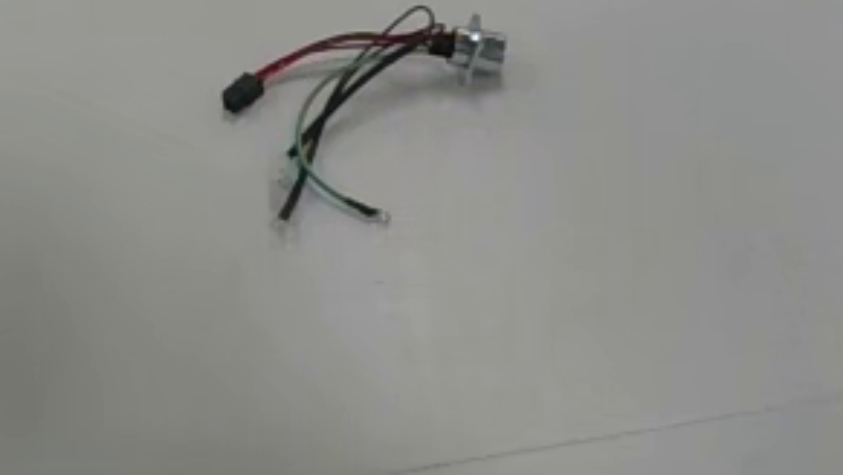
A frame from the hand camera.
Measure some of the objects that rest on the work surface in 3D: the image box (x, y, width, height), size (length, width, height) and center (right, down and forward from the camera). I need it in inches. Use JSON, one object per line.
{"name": "wire harness with connector", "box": [223, 6, 284, 217], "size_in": [6.4, 4.8, 0.9], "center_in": [-1.4, -3.3, 26.1]}

